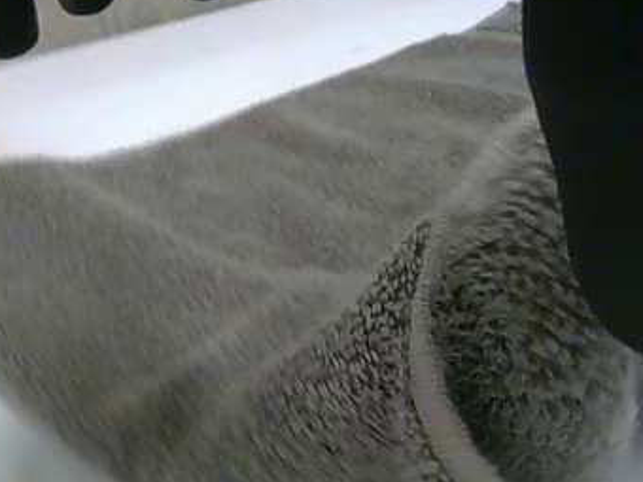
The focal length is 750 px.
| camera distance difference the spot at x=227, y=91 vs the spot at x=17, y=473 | 301 mm |
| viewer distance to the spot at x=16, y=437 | 240 mm |
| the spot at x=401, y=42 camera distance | 586 mm |
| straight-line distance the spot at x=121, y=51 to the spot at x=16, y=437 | 500 mm |
